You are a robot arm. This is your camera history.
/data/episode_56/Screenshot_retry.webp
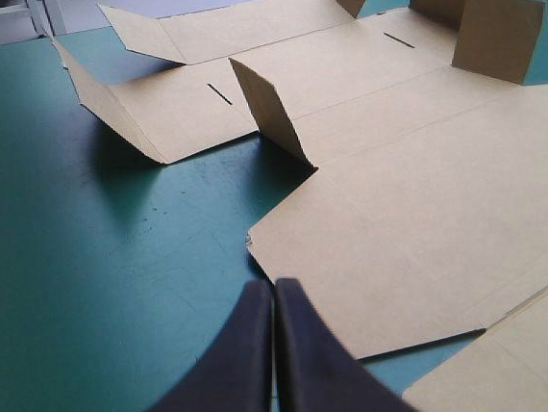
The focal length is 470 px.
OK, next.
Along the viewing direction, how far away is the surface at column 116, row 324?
about 319 millimetres
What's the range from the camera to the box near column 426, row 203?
about 402 millimetres
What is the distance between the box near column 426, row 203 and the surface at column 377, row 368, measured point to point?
about 161 millimetres
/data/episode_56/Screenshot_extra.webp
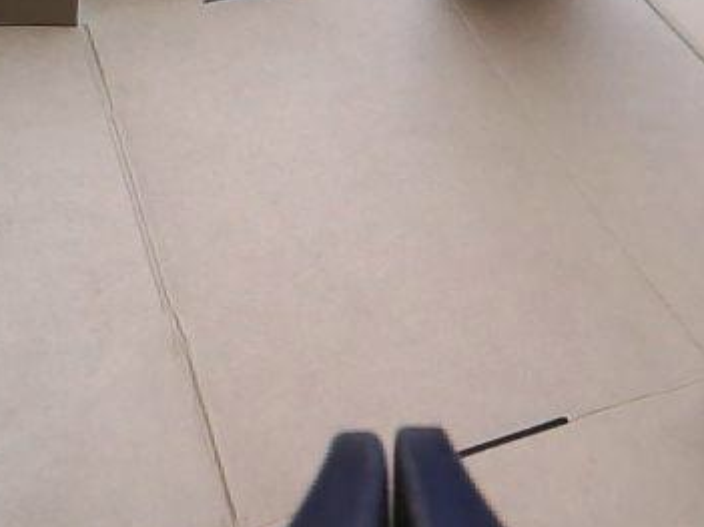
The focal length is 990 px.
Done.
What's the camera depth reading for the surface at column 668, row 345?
about 367 millimetres
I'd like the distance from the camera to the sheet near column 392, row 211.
about 433 millimetres
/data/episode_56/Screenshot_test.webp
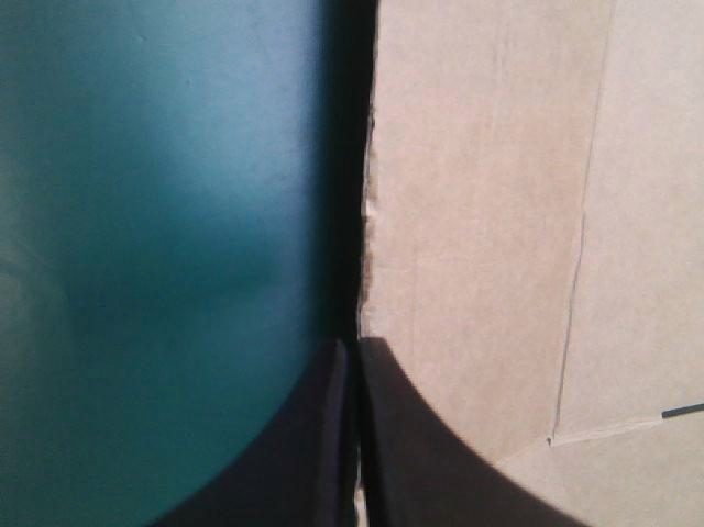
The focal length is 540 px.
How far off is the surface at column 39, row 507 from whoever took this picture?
about 153 millimetres
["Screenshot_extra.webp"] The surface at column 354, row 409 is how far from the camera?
about 351 millimetres
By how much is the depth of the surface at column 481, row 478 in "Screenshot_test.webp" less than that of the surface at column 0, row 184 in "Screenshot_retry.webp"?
361 millimetres
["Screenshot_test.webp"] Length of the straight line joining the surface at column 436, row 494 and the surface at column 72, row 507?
about 136 millimetres
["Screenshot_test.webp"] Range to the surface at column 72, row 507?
about 156 millimetres
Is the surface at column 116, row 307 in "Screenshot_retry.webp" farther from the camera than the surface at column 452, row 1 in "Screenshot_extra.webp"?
no
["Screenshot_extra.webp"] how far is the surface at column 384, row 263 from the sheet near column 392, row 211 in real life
about 34 millimetres
